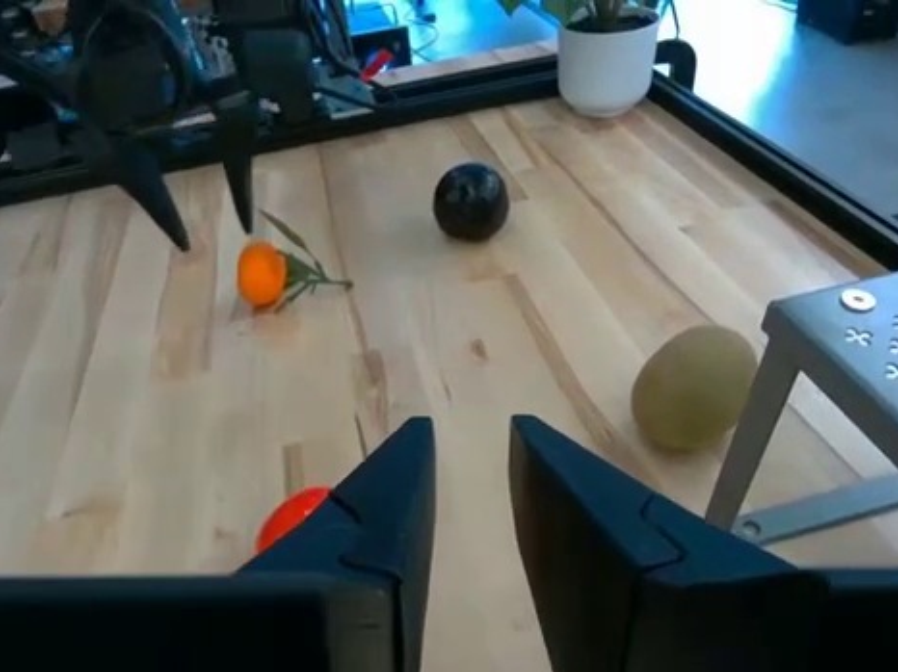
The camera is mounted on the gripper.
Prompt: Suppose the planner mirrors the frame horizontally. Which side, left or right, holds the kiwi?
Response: Left

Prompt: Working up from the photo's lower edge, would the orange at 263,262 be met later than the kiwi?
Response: Yes

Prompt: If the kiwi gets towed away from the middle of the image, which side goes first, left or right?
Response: Right

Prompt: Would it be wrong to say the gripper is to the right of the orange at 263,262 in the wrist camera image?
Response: No

